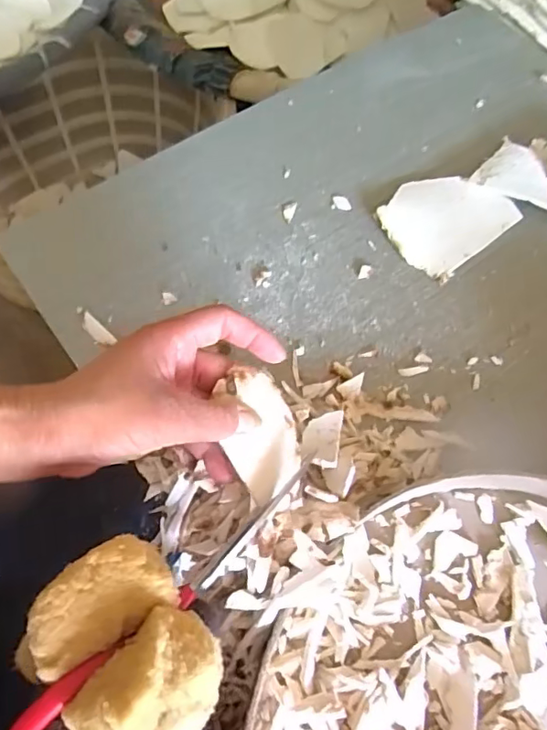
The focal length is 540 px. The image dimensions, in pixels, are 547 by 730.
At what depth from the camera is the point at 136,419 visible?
0.25 meters

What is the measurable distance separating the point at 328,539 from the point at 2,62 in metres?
0.96

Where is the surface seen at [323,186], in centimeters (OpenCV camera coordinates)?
(4.5, -16.1, 48.8)

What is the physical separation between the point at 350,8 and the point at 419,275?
0.73m

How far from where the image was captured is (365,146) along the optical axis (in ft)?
1.68

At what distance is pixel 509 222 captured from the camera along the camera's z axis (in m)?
0.47

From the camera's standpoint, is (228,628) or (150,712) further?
(228,628)

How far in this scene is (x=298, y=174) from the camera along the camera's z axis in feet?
1.61

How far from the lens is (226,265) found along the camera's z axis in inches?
17.85

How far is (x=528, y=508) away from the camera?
353 millimetres

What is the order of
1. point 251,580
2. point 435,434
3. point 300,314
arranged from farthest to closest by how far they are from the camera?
point 300,314, point 435,434, point 251,580

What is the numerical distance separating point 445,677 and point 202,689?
0.574 feet

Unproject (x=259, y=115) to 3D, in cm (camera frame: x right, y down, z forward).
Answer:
(-1.4, -24.0, 52.1)

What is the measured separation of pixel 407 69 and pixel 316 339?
1.079ft

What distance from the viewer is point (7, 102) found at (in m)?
1.05

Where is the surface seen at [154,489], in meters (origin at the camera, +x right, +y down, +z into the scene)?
(-0.078, 0.082, 0.356)

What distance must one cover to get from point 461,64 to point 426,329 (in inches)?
12.84

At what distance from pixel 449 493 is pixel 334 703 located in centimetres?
14.6

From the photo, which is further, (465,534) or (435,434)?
(435,434)

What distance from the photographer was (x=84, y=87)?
3.613 ft

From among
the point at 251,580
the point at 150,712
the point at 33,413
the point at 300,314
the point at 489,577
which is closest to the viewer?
the point at 150,712

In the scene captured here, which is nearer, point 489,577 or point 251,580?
point 251,580

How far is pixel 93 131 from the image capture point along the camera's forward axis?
1.16 m
